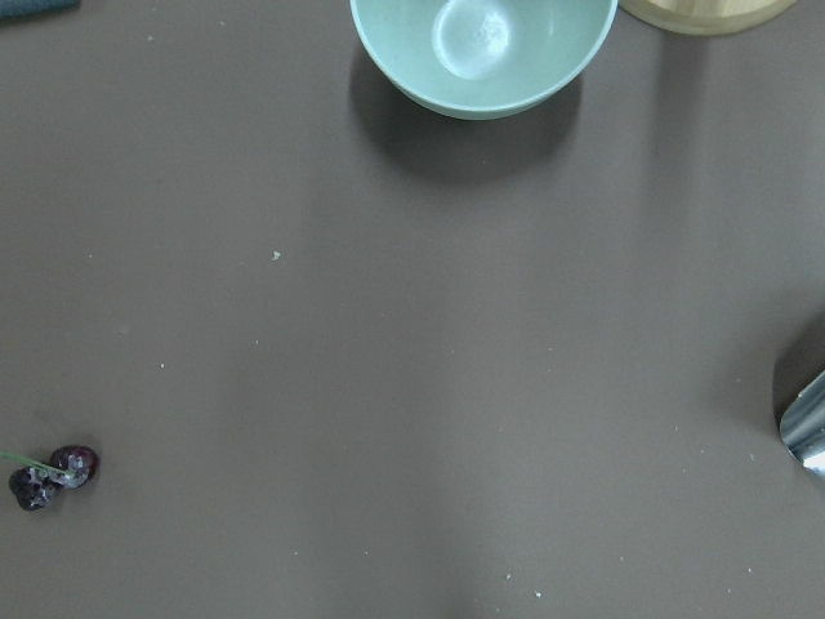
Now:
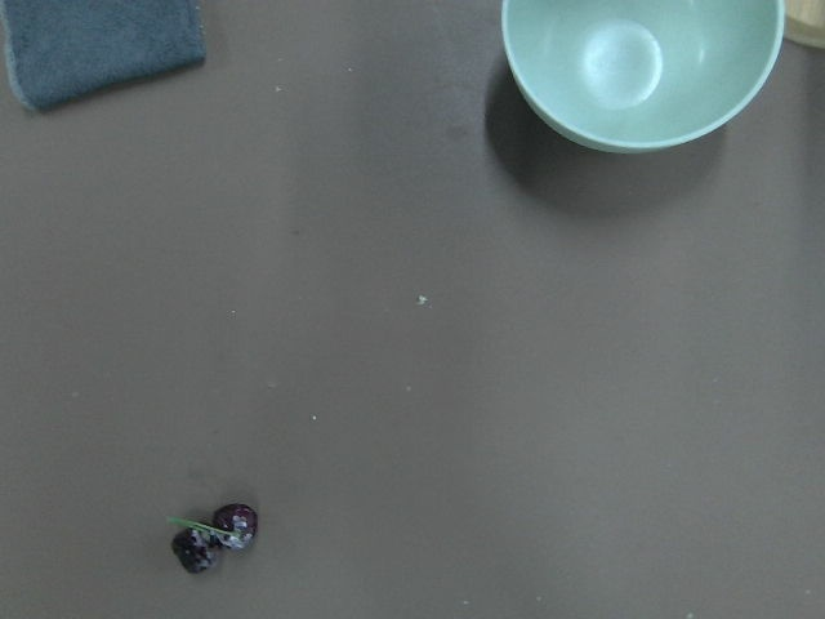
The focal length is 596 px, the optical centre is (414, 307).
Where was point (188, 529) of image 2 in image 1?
[26, 467]
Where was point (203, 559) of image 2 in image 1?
[37, 496]
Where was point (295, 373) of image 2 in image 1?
[147, 320]
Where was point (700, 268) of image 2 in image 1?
[545, 241]
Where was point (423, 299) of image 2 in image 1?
[278, 255]
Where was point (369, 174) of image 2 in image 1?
[233, 128]
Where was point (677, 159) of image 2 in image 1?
[531, 133]
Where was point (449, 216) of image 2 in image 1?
[308, 174]
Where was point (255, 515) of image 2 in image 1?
[96, 456]
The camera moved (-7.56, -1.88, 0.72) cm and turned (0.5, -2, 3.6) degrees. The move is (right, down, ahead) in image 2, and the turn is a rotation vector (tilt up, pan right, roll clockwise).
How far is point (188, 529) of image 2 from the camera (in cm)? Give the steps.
Same point in image 1: (26, 467)
Lens distortion: small
Without the rotation = (26, 467) rotated by (-0.5, 2, -3.6) degrees = (65, 492)
Disparity in x = 65 - 188 = -123 px
Pixels from centre = 65 - 414 = -349 px
Depth = (focal length × move right - pixels from centre × move ahead) / disparity = (596 × (-7.56) - (-349) × 0.72) / (-123) = (-4505.76 - (-251.28)) / (-123) = -4254.48 / (-123) = 34.6 cm
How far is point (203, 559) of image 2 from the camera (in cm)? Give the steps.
Same point in image 1: (37, 496)
Lens distortion: small
Without the rotation = (37, 496) rotated by (-0.5, 2, -3.6) degrees = (77, 520)
Disparity in x = 77 - 203 = -126 px
Pixels from centre = 77 - 414 = -337 px
Depth = (focal length × move right - pixels from centre × move ahead) / disparity = (596 × (-7.56) - (-337) × 0.72) / (-126) = (-4505.76 - (-242.64)) / (-126) = -4263.12 / (-126) = 33.8 cm
